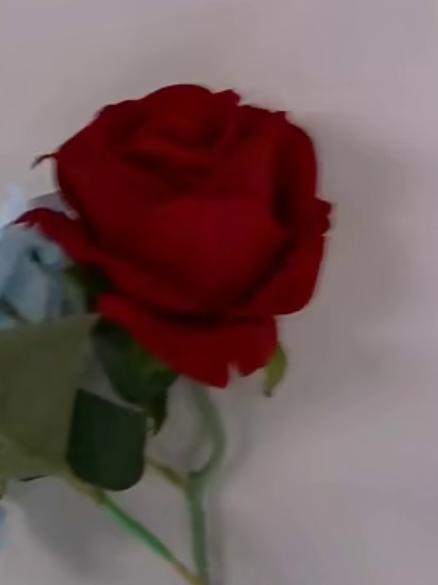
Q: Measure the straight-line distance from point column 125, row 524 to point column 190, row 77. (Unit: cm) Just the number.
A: 18.7
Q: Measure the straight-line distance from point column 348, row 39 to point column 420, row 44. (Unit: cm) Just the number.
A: 2.2
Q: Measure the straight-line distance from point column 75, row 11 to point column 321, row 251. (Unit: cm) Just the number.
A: 13.3
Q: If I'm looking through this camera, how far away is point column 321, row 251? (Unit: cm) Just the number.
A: 17.0
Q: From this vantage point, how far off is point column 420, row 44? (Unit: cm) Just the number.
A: 18.1
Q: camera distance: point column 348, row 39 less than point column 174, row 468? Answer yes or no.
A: Yes
